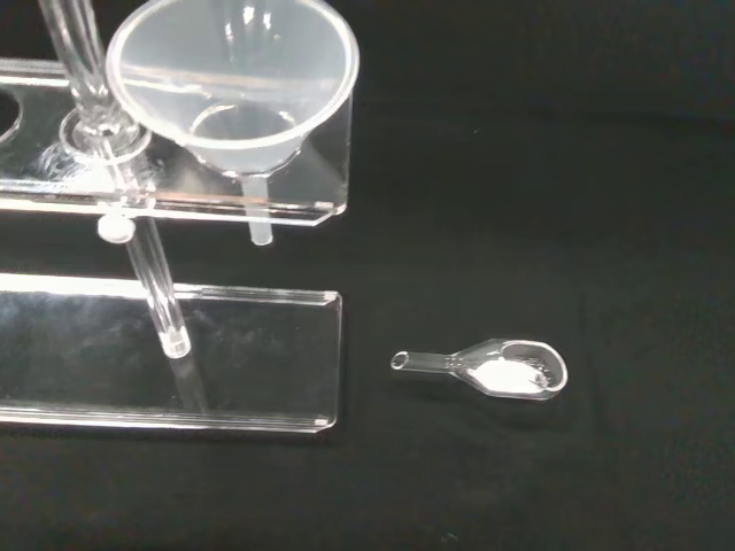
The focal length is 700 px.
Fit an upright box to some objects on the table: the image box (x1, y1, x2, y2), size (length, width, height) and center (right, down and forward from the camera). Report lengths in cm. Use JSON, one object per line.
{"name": "clear glass scoop", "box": [390, 340, 567, 401], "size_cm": [10.4, 3.0, 2.1], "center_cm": [6.8, 5.6, 42.8]}

